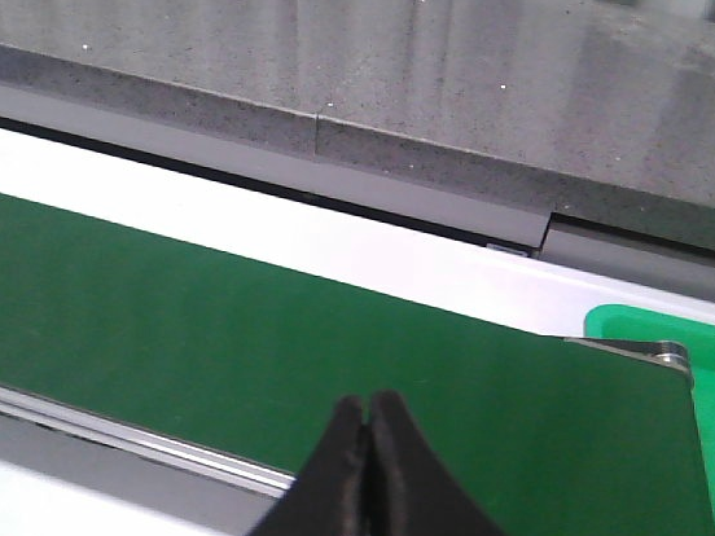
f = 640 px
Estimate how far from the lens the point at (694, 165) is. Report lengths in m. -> Depth: 0.563 m.
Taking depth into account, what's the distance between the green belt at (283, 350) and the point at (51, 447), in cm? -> About 14.9 cm, straight-line.
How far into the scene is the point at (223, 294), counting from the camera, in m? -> Looks like 0.405 m.
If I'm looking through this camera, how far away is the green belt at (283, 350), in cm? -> Around 37.2 cm.
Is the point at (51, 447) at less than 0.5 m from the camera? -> Yes.
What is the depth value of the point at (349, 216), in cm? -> About 60.6 cm.
